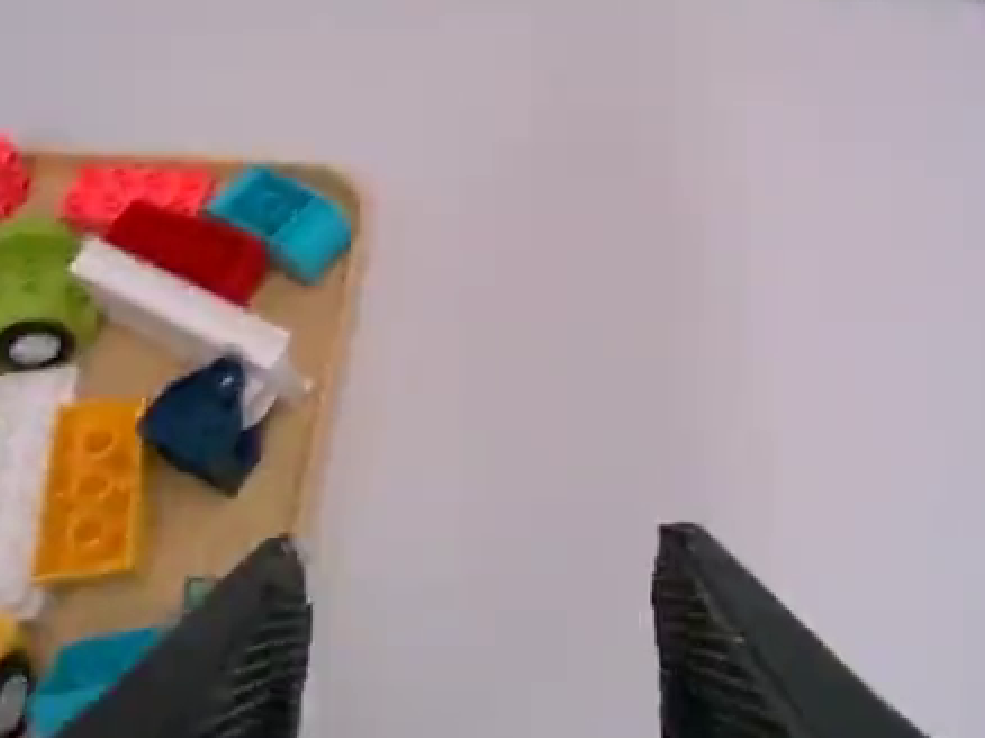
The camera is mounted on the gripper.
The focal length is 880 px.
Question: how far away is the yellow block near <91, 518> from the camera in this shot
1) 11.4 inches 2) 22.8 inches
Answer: 1

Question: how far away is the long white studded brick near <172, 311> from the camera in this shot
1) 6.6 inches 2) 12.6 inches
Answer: 2

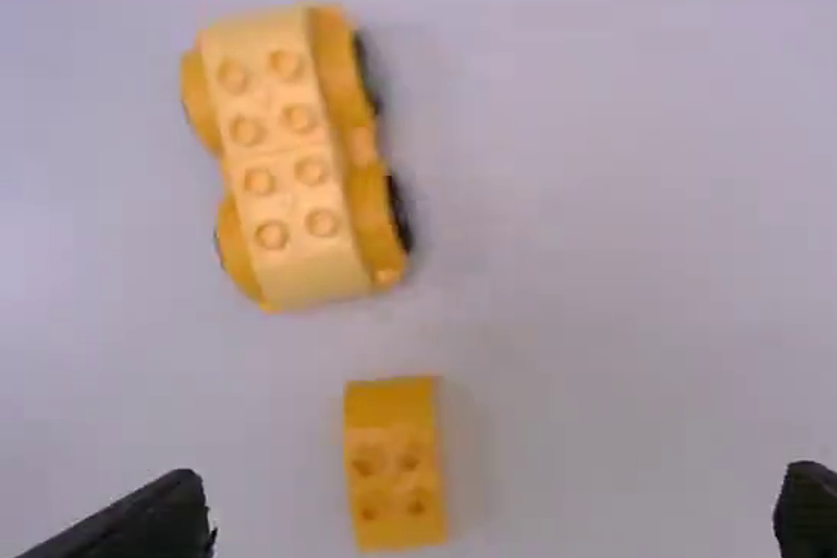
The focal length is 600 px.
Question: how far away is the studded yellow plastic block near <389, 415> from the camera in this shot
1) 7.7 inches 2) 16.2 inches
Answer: 1

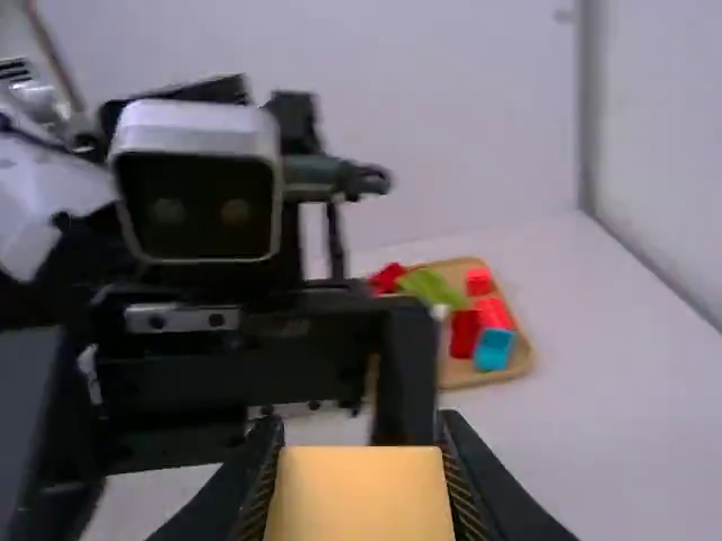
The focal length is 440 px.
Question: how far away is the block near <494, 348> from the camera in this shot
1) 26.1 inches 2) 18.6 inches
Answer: 2

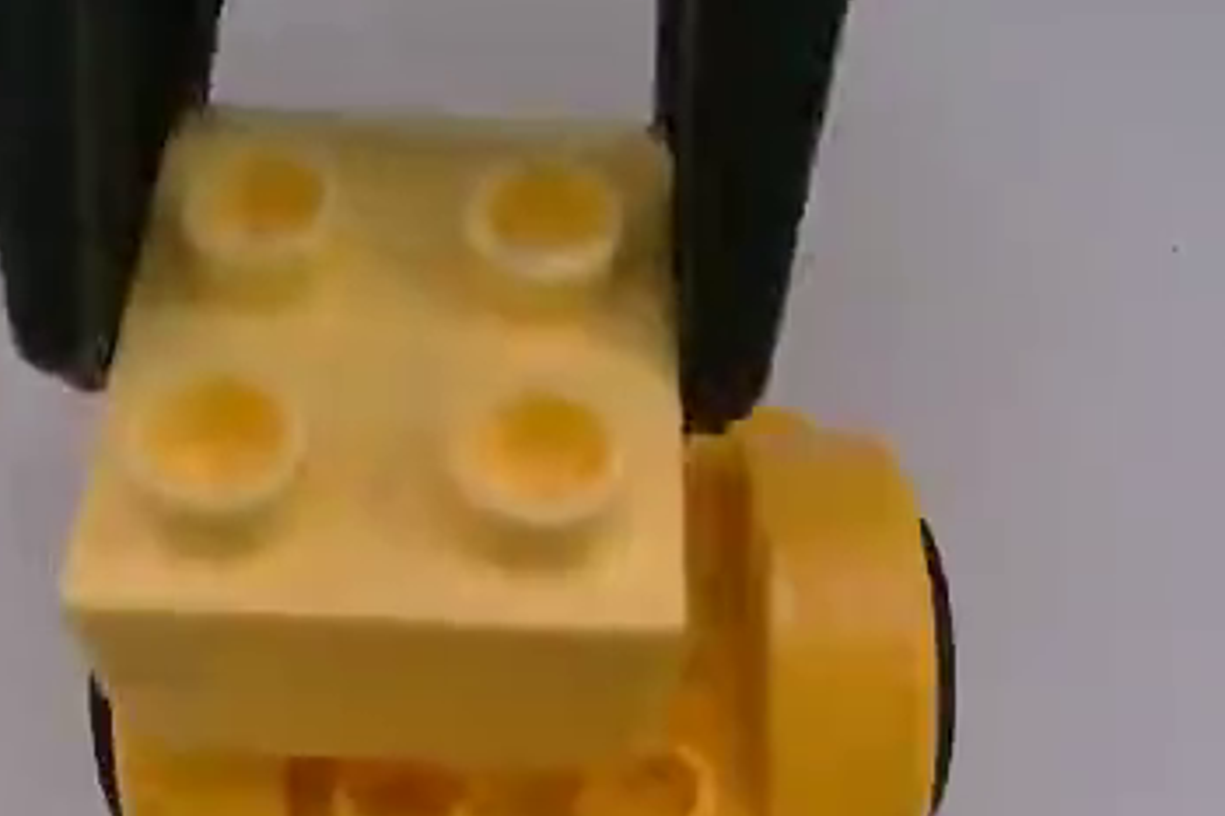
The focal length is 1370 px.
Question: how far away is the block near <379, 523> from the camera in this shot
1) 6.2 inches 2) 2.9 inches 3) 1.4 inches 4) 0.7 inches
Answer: 2

